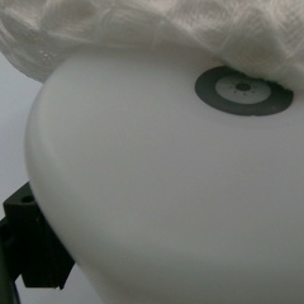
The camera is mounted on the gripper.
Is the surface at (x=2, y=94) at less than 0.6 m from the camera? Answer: Yes.
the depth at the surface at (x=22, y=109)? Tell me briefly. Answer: Estimated at 0.268 m.
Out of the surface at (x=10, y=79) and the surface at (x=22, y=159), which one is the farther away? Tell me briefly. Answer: Probably the surface at (x=10, y=79).
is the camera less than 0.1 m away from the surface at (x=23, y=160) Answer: No.
